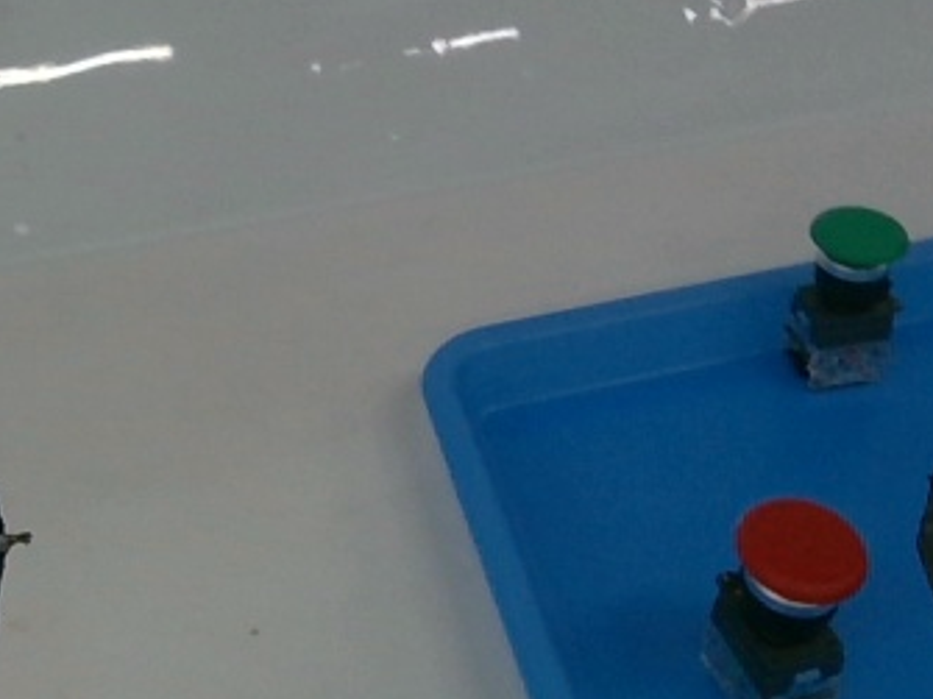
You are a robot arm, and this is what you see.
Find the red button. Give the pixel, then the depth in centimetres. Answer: (792,580), 32.7 cm
